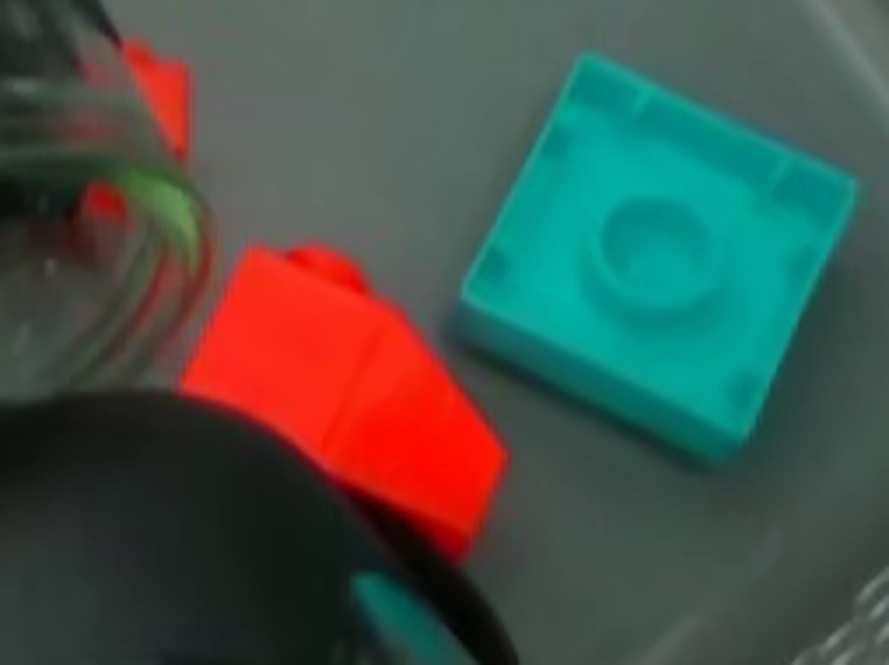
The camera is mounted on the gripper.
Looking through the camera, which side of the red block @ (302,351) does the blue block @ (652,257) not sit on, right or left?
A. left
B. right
A
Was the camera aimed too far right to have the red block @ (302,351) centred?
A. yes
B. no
A
